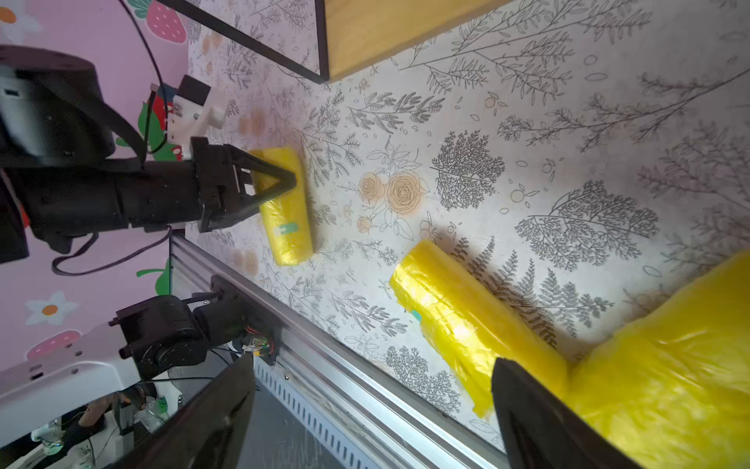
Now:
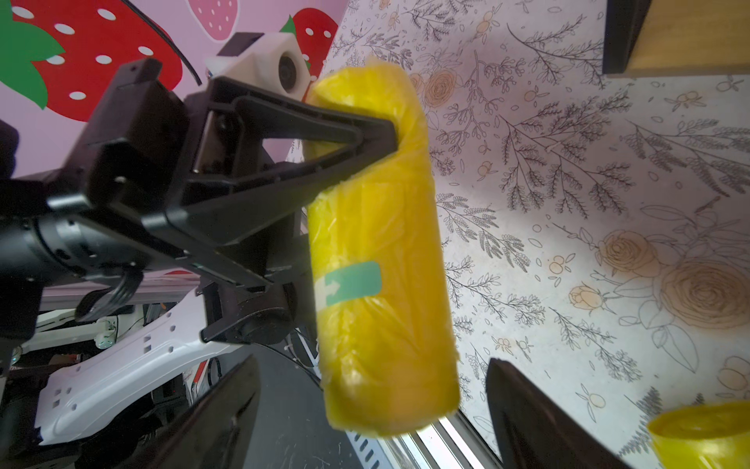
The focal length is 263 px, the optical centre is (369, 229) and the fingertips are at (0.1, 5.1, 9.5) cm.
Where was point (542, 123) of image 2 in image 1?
[313, 124]
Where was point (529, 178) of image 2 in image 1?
[318, 162]
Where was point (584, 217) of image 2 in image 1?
[347, 174]
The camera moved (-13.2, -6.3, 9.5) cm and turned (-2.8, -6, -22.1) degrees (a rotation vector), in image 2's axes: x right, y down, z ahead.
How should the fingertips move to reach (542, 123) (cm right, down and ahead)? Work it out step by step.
Same point in image 1: (313, 124)
Lens distortion: small
Corrected for the turn = (313, 124) rotated by (2.8, 6, 22.1) degrees = (386, 102)
Shift in x = 386 - 542 = -156 px
Pixels from centre = 386 - 369 = 17 px
Depth = (focal length * move right - pixels from centre * move ahead) / shift = (263 * (-13.2) - 17 * 9.5) / (-156) = (-3471.6 - 161.5) / (-156) = -3633.1 / (-156) = 23.3 cm
Right of the camera ≈ 15.3 cm
Down from the camera ≈ -8.8 cm
Offset = (right, down, depth) - fingertips = (15.3, -8.8, 23.3) - (0.1, 5.1, 9.5) = (15.2, -13.9, 13.8) cm
If I closed now, would that point be between the fingertips? no
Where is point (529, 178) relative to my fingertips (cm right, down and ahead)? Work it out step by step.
Same point in image 1: (318, 162)
Lens distortion: small
Corrected for the turn = (318, 162) rotated by (2.8, 6, 22.1) degrees = (376, 140)
Shift in x = 376 - 529 = -153 px
Pixels from centre = 376 - 369 = 7 px
Depth = (focal length * move right - pixels from centre * move ahead) / shift = (263 * (-13.2) - 7 * 9.5) / (-153) = (-3471.6 - 66.5) / (-153) = -3538.1 / (-153) = 23.1 cm
Right of the camera ≈ 14.1 cm
Down from the camera ≈ -4.2 cm
Offset = (right, down, depth) - fingertips = (14.1, -4.2, 23.1) - (0.1, 5.1, 9.5) = (14.0, -9.3, 13.6) cm
If I closed now, would that point be between the fingertips? no
